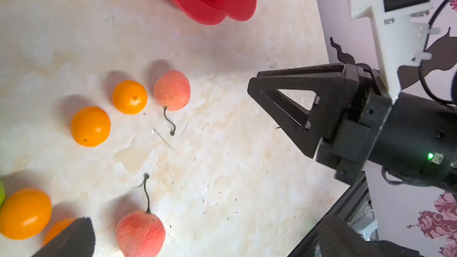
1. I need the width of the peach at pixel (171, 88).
3.8 cm
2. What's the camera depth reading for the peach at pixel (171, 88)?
24.7 cm
